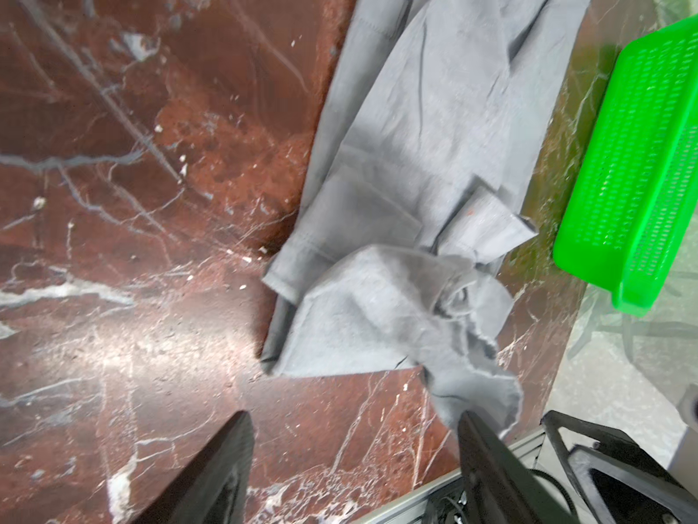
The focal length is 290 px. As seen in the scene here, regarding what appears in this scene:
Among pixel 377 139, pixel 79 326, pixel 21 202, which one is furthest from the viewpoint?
pixel 377 139

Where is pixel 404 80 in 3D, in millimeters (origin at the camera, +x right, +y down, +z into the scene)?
(39, -117, 201)

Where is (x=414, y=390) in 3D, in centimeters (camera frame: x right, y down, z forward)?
(7.4, 13.4, 32.8)

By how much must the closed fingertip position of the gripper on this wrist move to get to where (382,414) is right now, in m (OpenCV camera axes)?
(0.034, 0.098, 0.211)

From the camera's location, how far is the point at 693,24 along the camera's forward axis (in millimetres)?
330

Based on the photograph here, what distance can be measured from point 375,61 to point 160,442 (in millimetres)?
270

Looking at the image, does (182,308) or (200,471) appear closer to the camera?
(200,471)

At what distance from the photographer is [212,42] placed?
0.15 meters

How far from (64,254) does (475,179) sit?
0.893 ft

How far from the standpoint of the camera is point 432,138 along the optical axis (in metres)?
0.22

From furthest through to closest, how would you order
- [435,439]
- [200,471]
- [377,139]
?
[435,439] > [377,139] > [200,471]

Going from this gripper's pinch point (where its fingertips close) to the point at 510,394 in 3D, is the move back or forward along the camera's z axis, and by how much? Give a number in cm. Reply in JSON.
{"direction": "forward", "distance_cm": 7.7}

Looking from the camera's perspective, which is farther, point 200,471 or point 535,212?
point 535,212

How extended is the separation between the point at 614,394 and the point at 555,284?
0.945ft

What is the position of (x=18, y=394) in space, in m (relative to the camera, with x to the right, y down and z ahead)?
(-0.159, 0.059, 0.145)

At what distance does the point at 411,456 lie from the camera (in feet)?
1.17

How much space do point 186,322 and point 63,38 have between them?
134mm

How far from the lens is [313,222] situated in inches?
7.09

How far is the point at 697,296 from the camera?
19.43 inches

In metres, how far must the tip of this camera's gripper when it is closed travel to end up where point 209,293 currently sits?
0.13

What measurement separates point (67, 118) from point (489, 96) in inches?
10.46

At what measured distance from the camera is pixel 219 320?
0.621 ft

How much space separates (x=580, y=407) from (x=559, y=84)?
605 millimetres

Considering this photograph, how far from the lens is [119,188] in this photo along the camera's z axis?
147 mm

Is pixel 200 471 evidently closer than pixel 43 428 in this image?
Yes

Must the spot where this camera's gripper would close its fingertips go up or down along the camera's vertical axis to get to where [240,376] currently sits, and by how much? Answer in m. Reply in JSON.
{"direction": "down", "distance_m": 0.024}

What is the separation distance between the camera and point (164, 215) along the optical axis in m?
0.16
